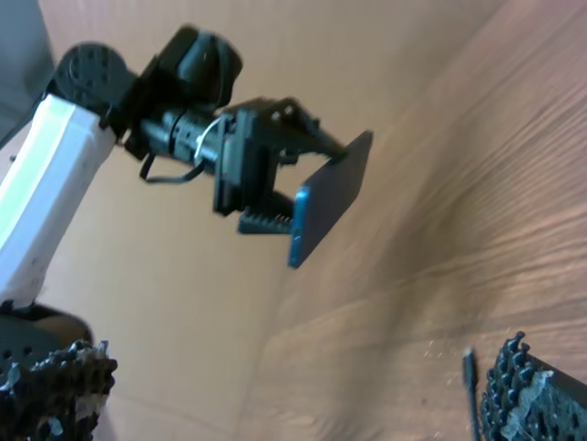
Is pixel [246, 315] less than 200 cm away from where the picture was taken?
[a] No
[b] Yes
b
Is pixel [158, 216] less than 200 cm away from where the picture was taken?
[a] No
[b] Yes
b
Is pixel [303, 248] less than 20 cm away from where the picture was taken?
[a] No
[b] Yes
a
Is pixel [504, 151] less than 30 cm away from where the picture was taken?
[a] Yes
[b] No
b
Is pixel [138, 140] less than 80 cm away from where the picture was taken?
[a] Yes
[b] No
a
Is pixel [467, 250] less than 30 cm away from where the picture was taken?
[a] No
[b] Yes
a
